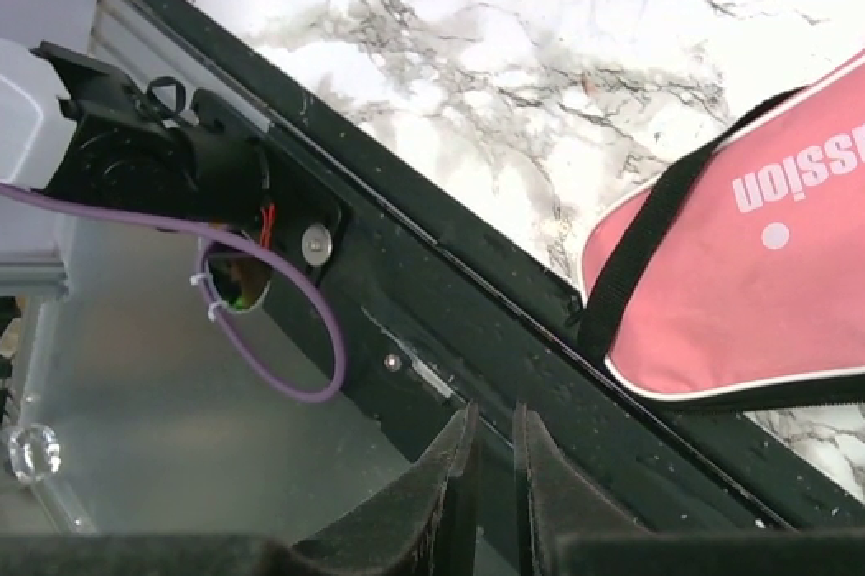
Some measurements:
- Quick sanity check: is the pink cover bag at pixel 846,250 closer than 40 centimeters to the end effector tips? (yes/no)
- Yes
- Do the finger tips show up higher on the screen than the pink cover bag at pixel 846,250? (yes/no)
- No
